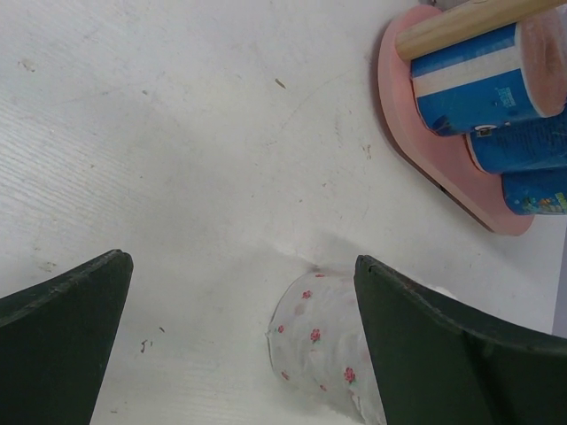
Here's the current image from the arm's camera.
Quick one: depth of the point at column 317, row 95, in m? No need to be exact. 0.37m.
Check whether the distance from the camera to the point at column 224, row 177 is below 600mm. Yes.
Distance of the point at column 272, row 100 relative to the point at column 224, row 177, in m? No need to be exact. 0.08m.
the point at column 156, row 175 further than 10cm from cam Yes.
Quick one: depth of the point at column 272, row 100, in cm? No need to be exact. 33cm.
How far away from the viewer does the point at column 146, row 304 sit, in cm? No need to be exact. 26cm.
